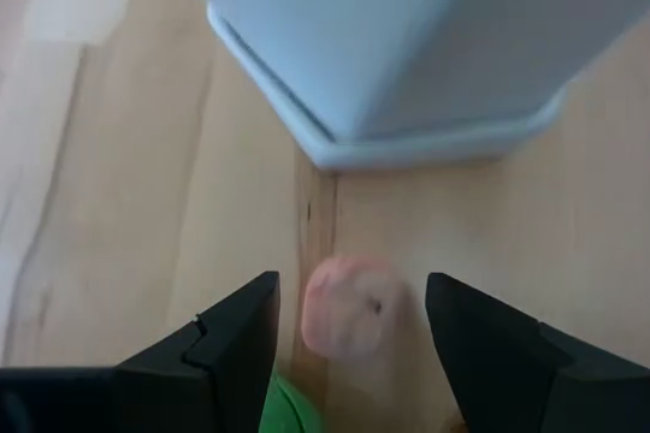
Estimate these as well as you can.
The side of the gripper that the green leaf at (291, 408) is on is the left.
